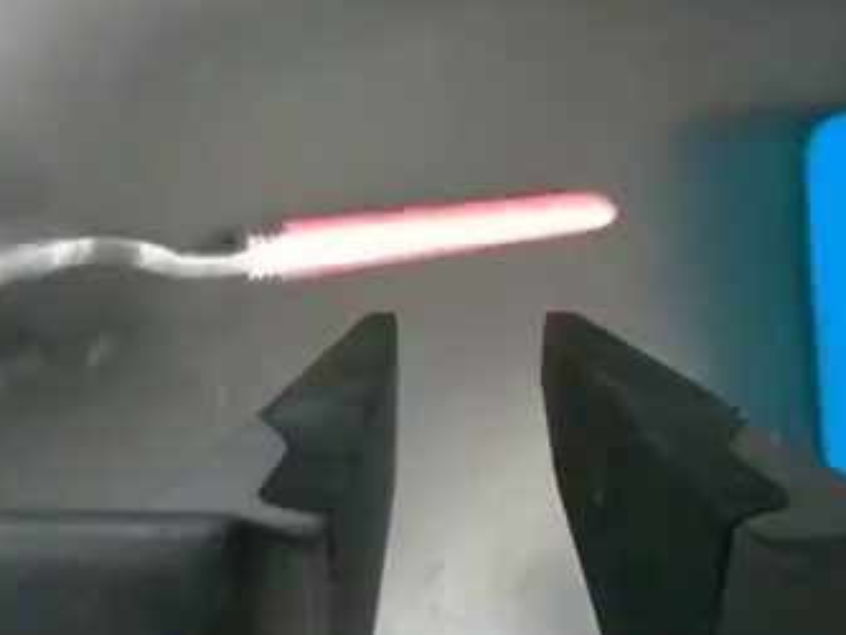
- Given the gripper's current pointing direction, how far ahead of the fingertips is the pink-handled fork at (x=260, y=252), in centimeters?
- The pink-handled fork at (x=260, y=252): 7 cm.
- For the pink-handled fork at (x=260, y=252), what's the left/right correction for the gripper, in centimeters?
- 4 cm left or so.
